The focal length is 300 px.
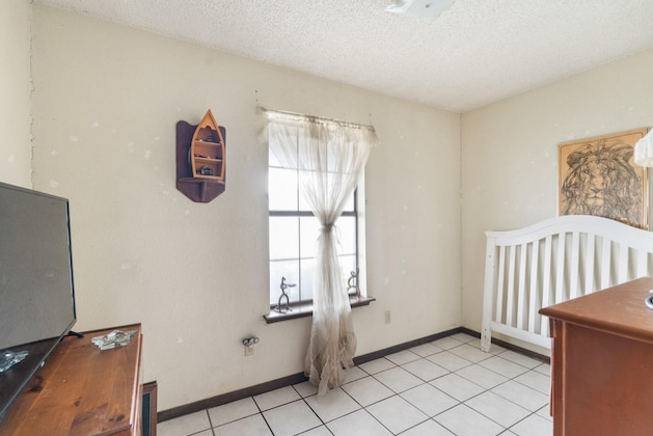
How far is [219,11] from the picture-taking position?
1700 mm

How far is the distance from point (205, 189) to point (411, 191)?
6.46 feet

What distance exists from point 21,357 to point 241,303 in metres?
1.38

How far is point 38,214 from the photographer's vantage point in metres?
0.98

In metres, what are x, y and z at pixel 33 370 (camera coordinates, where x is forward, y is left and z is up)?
(0.84, 0.83, -0.43)

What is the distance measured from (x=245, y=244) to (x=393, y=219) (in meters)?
1.45

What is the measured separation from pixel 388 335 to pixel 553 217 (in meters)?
1.81

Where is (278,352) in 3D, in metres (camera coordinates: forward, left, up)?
(2.27, 0.37, -1.04)

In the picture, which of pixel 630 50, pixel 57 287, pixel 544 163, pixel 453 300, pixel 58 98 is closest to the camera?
pixel 57 287

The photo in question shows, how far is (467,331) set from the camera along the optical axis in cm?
331

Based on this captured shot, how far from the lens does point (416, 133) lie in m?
3.05

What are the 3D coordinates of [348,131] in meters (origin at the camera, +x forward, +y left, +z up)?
(2.56, -0.19, 0.75)

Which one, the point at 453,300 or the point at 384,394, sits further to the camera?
the point at 453,300

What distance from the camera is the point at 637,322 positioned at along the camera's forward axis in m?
0.93

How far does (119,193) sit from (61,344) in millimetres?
925

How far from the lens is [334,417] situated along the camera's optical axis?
1931mm

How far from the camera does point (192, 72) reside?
2.00 meters

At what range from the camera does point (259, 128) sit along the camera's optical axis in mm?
2215

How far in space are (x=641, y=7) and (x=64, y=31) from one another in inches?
129

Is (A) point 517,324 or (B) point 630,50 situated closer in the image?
(B) point 630,50

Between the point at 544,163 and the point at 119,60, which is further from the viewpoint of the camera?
the point at 544,163

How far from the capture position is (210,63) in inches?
81.1

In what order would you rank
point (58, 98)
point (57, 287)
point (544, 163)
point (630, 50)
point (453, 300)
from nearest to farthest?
point (57, 287) < point (58, 98) < point (630, 50) < point (544, 163) < point (453, 300)
